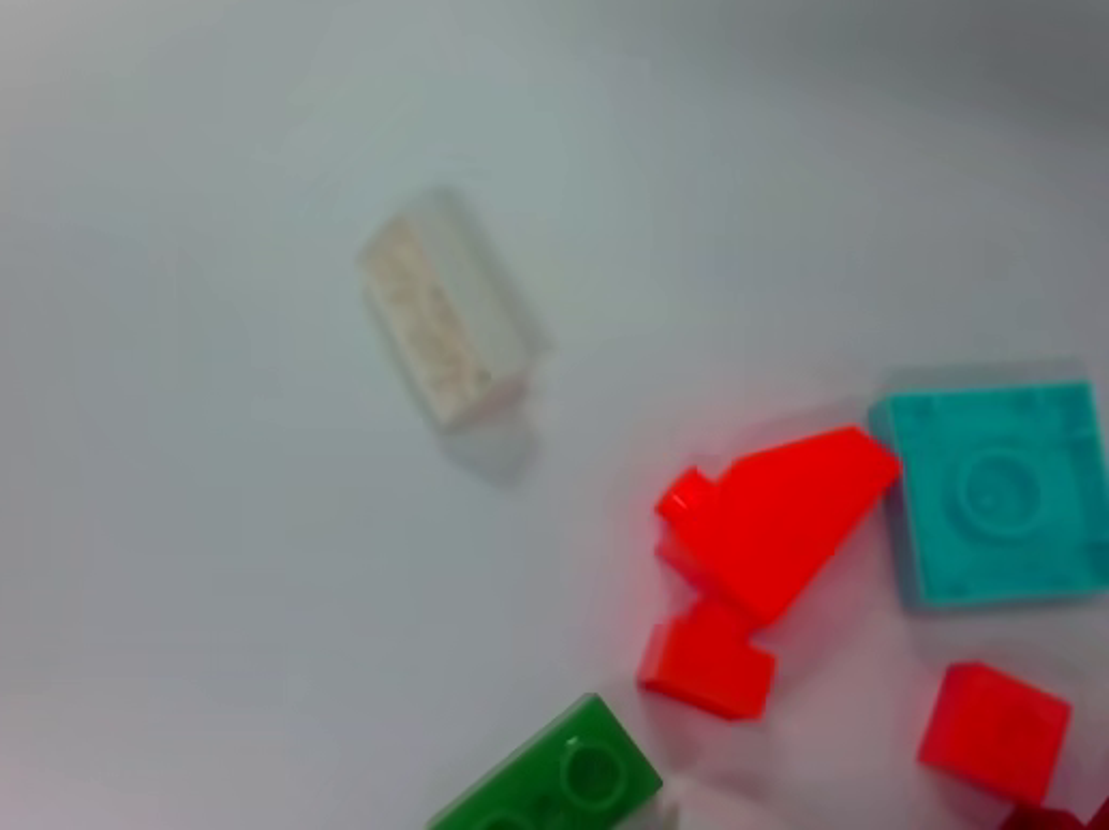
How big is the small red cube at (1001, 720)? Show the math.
Real size ≈ 1.6 cm
Endpoints: (974, 784), (1019, 679)
Apparent size = √((1019 − 974)² + (784 − 679)²) = 114 px
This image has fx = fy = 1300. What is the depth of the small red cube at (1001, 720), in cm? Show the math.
Distance from the camera = focal length × real size / apparent size = 1300 × 1.6 / 114 = 18.2 cm
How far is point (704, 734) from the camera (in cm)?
19.2
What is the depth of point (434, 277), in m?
0.202
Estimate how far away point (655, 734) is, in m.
0.192
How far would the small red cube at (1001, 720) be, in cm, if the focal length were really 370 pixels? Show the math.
Distance from the camera = focal length × real size / apparent size = 370 × 1.6 / 114 = 5.2 cm
